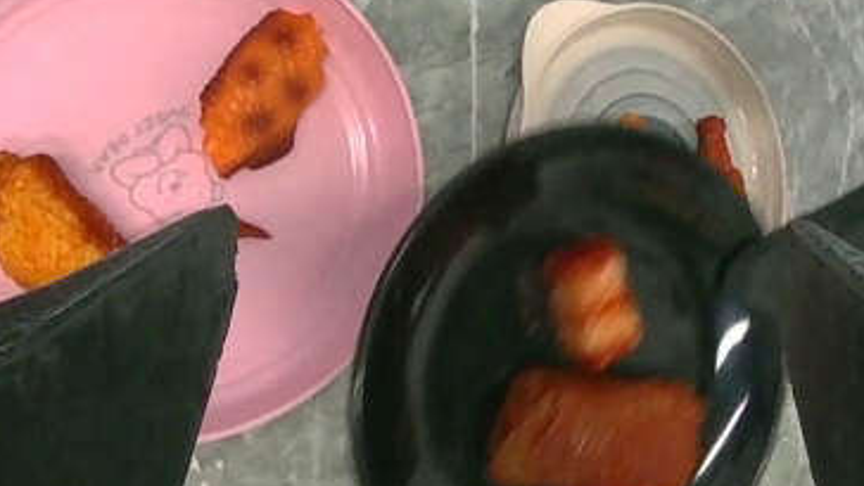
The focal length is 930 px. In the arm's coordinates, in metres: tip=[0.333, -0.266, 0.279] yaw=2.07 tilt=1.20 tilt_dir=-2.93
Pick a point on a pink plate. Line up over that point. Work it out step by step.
Pink plate: at (93, 72)
Where the gripper would land: (140, 286)
Offset right in the picture ≈ -0.025 m
Offset up in the picture ≈ 0.081 m
Picture right, in the arm's axes = (cos(yaw), sin(yaw)) = (cos(2.07), sin(2.07)) = (-0.479, 0.878)
Picture up, in the arm's axes = (-sin(yaw), cos(yaw)) = (-0.878, -0.479)
Move = offset right * picture right + offset up * picture up = -0.025 * (-0.479, 0.878) + 0.081 * (-0.878, -0.479) = (-0.059, -0.061) m
Target = tip + move = (0.333, -0.266) + (-0.059, -0.061) = (0.274, -0.327) m
Length of the move = sqrt((-0.059)^2 + (-0.061)^2) = 0.085 m
Already lined up (within 0.02 m)? 0.085 >= 0.02, so no
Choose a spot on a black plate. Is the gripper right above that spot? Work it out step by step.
Black plate: at (456, 333)
Where the gripper would land: (140, 286)
Offset right in the picture ≈ 0.049 m
Offset up in the picture ≈ -0.015 m
Picture right, in the arm's axes = (cos(yaw), sin(yaw)) = (cos(2.07), sin(2.07)) = (-0.479, 0.878)
Picture up, in the arm's axes = (-sin(yaw), cos(yaw)) = (-0.878, -0.479)
Move = offset right * picture right + offset up * picture up = 0.049 * (-0.479, 0.878) + (-0.015) * (-0.878, -0.479) = (-0.010, 0.050) m
Target = tip + move = (0.333, -0.266) + (-0.010, 0.050) = (0.323, -0.216) m
Length of the move = sqrt((-0.010)^2 + 0.050^2) = 0.051 m
Lined up (within 0.02 m)? 0.051 >= 0.02, so no
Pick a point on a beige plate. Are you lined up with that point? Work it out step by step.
Beige plate: at (615, 60)
Where the gripper would land: (140, 286)
Offset right in the picture ≈ 0.227 m
Offset up in the picture ≈ 0.128 m
Picture right, in the arm's axes = (cos(yaw), sin(yaw)) = (cos(2.07), sin(2.07)) = (-0.479, 0.878)
Picture up, in the arm's axes = (-sin(yaw), cos(yaw)) = (-0.878, -0.479)
Move = offset right * picture right + offset up * picture up = 0.227 * (-0.479, 0.878) + 0.128 * (-0.878, -0.479) = (-0.221, 0.138) m
Target = tip + move = (0.333, -0.266) + (-0.221, 0.138) = (0.112, -0.128) m
Length of the move = sqrt((-0.221)^2 + 0.138^2) = 0.261 m
Lined up (within 0.02 m)? 0.261 >= 0.02, so no
